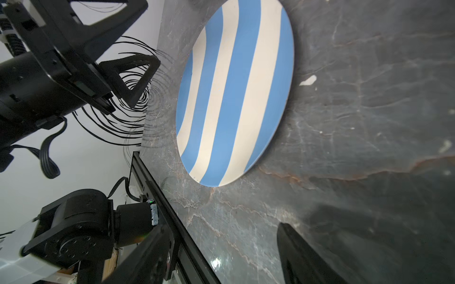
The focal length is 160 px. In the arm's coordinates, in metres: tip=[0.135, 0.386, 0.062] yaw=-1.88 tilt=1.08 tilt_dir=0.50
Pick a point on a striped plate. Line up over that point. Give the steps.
Striped plate: at (236, 83)
Spot straight below the gripper: (272, 217)
Gap right in the image ≈ -0.033 m
Gap up in the image ≈ 0.120 m
Image right, in the arm's axes = (cos(yaw), sin(yaw)) = (cos(-1.88), sin(-1.88)) = (-0.304, -0.953)
Image up, in the arm's axes = (-sin(yaw), cos(yaw)) = (0.953, -0.304)
Move = gap right × image right + gap up × image up = -0.033 × (-0.304, -0.953) + 0.120 × (0.953, -0.304) = (0.124, -0.005) m
New position = tip + move = (0.135, 0.386) + (0.124, -0.005) = (0.259, 0.381) m
Length of the move = √(0.124² + (-0.005)²) = 0.124 m
Already lined up (within 0.02 m)? 0.124 ≥ 0.02, so no
